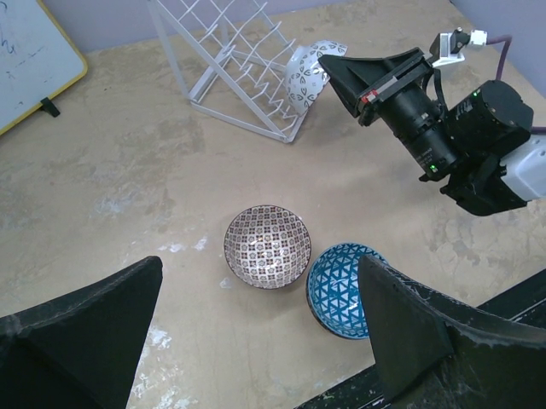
Question: How far is it from the surface at 128,256 over to the surface at 455,17?
Answer: 90.4 centimeters

Question: Could you estimate how far the surface at 455,17 is from the camera?
Answer: 80.1 centimeters

Question: Between the surface at 95,377 and the surface at 146,43, which is at greater depth?
Answer: the surface at 146,43

